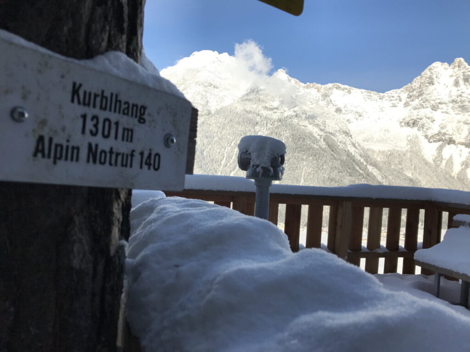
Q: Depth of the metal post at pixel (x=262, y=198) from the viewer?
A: Looks like 373.3 centimetres.
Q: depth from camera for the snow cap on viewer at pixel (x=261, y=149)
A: 360.3 centimetres or so.
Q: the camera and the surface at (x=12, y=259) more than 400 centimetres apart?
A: no
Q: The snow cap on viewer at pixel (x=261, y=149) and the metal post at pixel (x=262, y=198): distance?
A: roughly 41.6 centimetres
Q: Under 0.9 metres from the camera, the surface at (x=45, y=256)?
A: no
